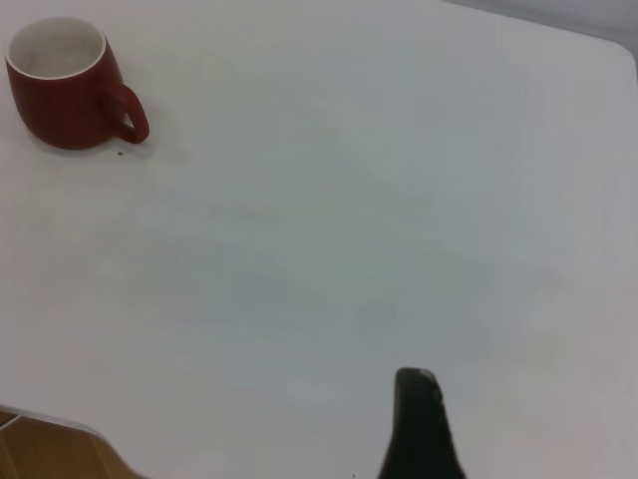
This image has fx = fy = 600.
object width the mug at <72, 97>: 94 mm
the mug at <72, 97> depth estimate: 508 mm
